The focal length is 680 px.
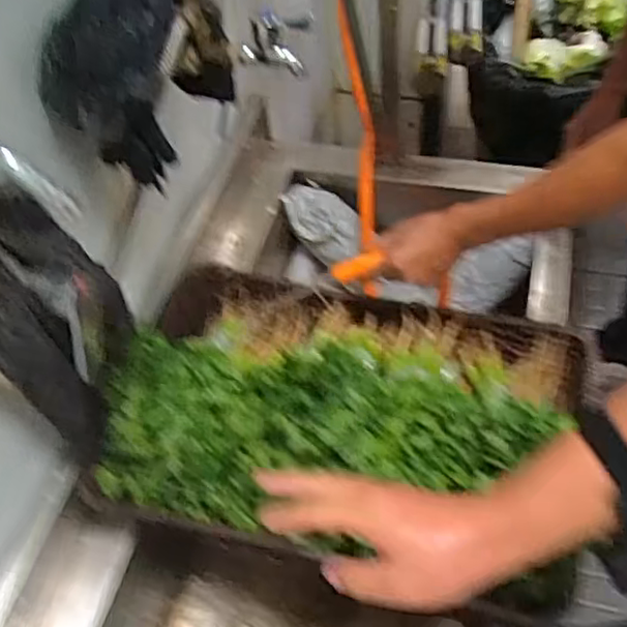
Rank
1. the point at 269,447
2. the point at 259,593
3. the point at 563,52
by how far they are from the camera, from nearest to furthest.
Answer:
the point at 269,447 → the point at 259,593 → the point at 563,52

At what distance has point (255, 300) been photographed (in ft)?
3.20

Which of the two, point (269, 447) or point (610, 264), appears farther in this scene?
point (610, 264)

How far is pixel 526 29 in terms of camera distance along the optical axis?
1432 millimetres

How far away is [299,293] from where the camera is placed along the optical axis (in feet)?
3.13

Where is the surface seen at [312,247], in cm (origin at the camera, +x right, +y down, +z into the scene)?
(-0.1, -12.1, 126.3)

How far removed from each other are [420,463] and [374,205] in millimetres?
667

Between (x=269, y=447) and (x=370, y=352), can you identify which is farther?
(x=370, y=352)

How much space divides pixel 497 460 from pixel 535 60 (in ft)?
3.29

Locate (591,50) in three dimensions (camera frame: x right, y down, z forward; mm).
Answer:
(569, -539, 1396)

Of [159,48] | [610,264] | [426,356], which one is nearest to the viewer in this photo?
[159,48]

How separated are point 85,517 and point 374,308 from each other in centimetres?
47.2

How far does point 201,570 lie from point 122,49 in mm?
795

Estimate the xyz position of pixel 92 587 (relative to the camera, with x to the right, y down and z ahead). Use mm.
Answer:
(-274, 339, 844)

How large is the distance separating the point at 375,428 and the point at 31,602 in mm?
452

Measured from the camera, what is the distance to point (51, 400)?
0.70 m

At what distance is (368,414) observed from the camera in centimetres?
72.0

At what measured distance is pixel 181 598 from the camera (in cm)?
105.9

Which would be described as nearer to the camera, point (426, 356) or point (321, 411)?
point (321, 411)

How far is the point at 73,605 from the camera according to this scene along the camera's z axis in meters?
0.82

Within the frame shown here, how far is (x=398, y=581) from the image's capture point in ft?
1.41

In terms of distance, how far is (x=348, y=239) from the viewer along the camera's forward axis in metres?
1.26

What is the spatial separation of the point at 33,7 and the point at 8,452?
60.4 centimetres
